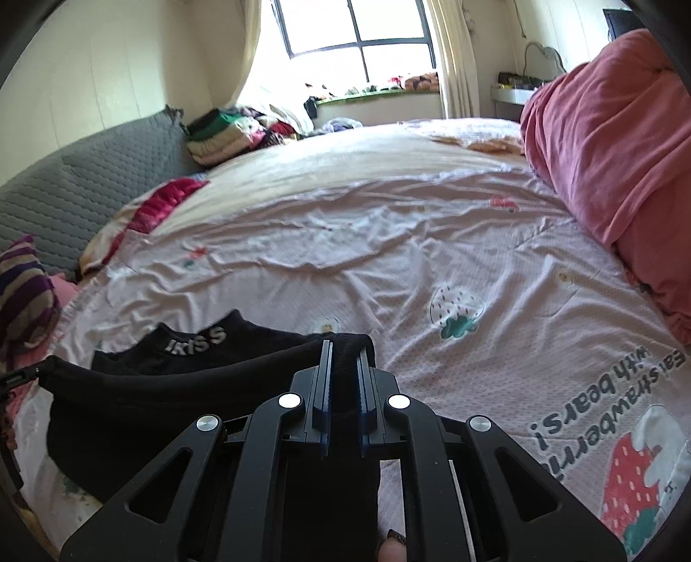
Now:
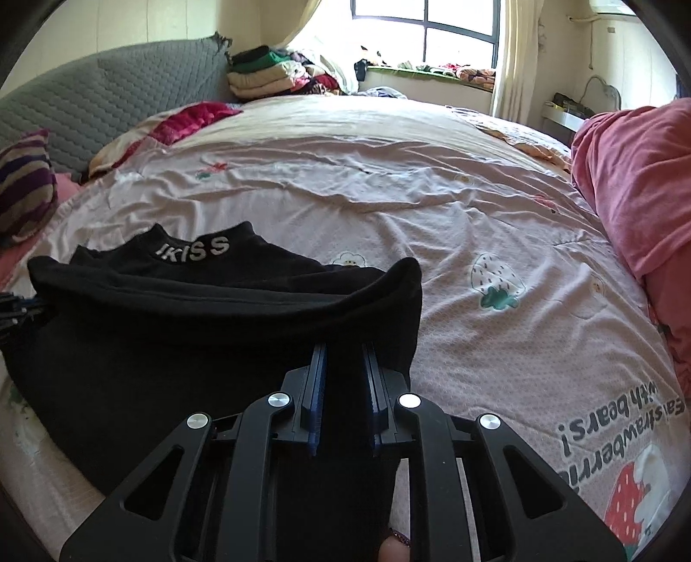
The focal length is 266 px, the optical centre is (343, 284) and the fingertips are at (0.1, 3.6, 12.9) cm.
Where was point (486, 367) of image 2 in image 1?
[452, 391]
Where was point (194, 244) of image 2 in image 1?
[196, 337]
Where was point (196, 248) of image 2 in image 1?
[199, 341]
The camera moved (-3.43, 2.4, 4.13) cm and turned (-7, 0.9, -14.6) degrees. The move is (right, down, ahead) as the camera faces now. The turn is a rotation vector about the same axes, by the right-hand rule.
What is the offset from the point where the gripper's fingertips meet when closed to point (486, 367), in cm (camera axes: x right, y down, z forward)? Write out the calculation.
Same point in image 1: (452, 391)
Lens distortion: too large to triangulate
Depth: about 15.2 cm
Right of the camera: about 9.5 cm
Down from the camera: about 5.5 cm
From the fingertips = (right, down, depth) - fingertips = (9.5, 5.5, 15.2) - (0.1, 3.6, 12.9) = (9.4, 1.9, 2.3) cm
Between the fingers? no
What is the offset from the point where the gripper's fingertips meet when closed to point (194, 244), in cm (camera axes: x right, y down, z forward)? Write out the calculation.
Same point in image 1: (196, 337)
Lens distortion: too large to triangulate
Depth: about 23.4 cm
Right of the camera: about -14.9 cm
Down from the camera: about -4.0 cm
From the fingertips = (right, down, depth) - fingertips = (-14.9, -4.0, 23.4) - (0.1, 3.6, 12.9) = (-15.0, -7.6, 10.5) cm
Between the fingers? no
